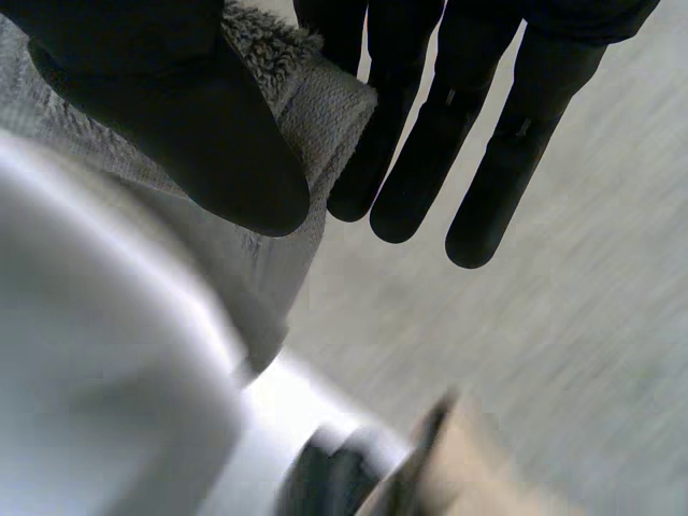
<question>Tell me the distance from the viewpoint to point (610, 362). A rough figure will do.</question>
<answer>~52 centimeters</answer>
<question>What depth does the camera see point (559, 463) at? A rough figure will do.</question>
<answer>~54 centimeters</answer>
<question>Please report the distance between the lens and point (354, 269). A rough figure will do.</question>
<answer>~55 centimeters</answer>
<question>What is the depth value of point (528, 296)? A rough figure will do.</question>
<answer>~52 centimeters</answer>
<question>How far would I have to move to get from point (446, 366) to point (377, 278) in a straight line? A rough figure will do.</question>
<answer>~14 centimeters</answer>
